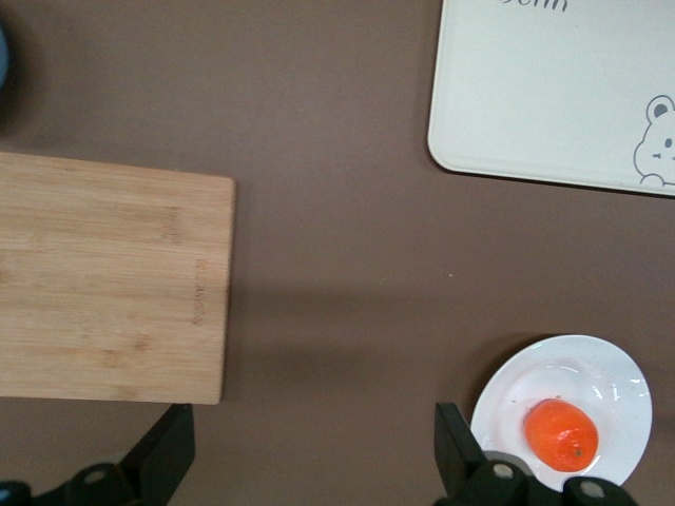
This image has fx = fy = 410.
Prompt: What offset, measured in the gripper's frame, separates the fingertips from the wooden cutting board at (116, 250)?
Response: left by 0.209 m, then up by 0.049 m, then forward by 0.236 m

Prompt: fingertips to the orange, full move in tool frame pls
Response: right by 0.253 m, then down by 0.158 m, then forward by 0.270 m

